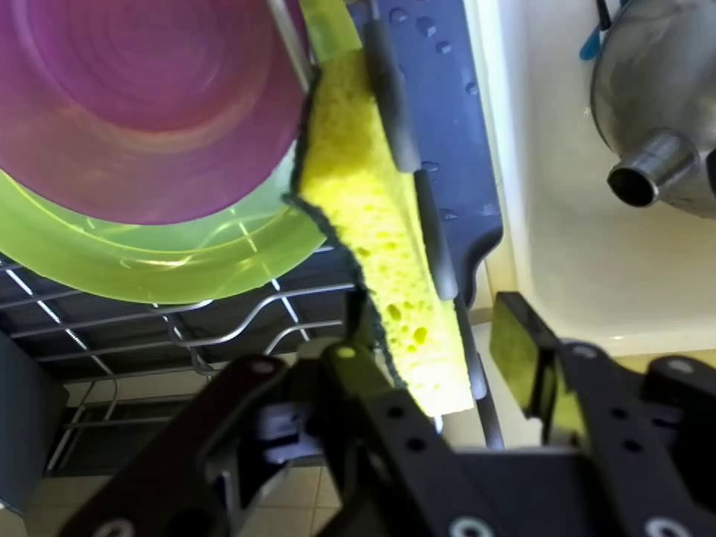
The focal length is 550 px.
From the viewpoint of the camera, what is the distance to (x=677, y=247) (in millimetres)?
468

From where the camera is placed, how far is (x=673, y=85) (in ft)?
1.19

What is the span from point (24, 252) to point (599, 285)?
41.9cm

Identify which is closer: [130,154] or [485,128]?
[130,154]

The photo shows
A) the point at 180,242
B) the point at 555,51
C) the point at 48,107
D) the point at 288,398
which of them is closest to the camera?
the point at 288,398

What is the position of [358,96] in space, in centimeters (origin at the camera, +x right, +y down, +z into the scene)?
(0.0, -4.8, 15.4)

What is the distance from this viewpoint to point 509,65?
327 millimetres

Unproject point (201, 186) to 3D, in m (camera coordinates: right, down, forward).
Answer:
(-0.063, -0.033, 0.218)

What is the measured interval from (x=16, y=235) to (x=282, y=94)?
0.14 meters

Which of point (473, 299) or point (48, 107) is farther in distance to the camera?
point (473, 299)

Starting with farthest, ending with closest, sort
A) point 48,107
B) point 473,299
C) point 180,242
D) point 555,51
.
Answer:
1. point 555,51
2. point 473,299
3. point 180,242
4. point 48,107

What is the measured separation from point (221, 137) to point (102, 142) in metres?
0.05

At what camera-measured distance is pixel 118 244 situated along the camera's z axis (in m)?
0.27

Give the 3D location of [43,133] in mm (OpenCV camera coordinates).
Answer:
(-128, -55, 216)

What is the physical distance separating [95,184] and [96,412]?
0.898 feet

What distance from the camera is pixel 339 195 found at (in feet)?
0.46

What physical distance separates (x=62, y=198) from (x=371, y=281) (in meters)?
0.14

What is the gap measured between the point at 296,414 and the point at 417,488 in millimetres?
44

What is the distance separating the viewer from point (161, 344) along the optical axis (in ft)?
1.27

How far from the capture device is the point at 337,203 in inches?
5.55

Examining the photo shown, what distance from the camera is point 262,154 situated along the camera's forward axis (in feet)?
0.69

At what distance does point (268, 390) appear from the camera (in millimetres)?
109
